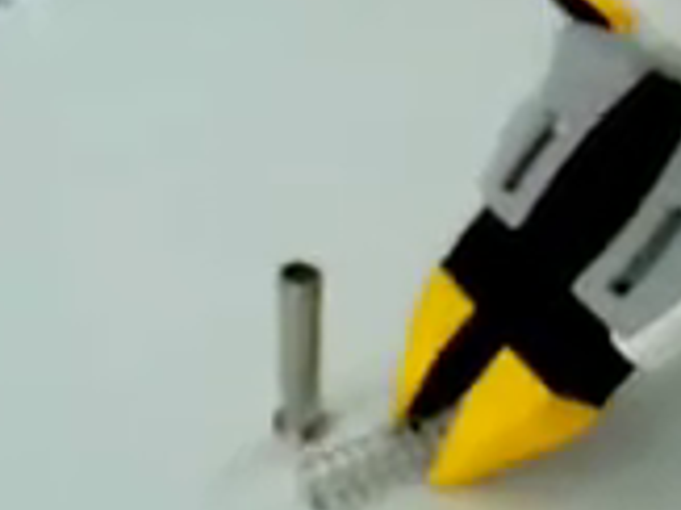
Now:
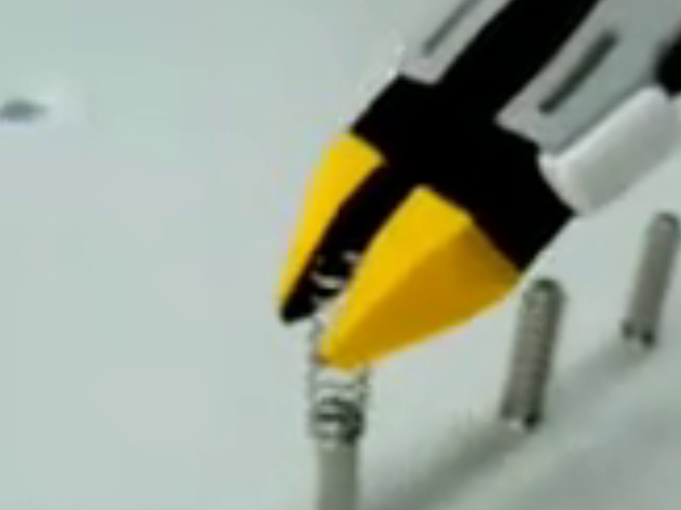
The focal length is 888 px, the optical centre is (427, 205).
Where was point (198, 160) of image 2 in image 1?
[173, 50]
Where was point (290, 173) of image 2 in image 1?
[266, 61]
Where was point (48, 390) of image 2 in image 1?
[22, 286]
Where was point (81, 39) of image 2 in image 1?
out of view
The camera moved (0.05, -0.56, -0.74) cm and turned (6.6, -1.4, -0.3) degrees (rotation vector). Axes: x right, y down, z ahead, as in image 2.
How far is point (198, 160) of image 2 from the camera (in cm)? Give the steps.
In image 1: (173, 50)
Lens distortion: too large to triangulate
Depth by eye: about 48.4 cm
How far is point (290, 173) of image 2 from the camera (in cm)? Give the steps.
In image 1: (266, 61)
Lens distortion: small
Corrected for the turn = (266, 61) rotated by (-6.6, 1.4, 0.3) degrees = (291, 164)
Parallax in y = 164 - 173 = -9 px, too small to triangulate
Depth by eye: about 47.9 cm
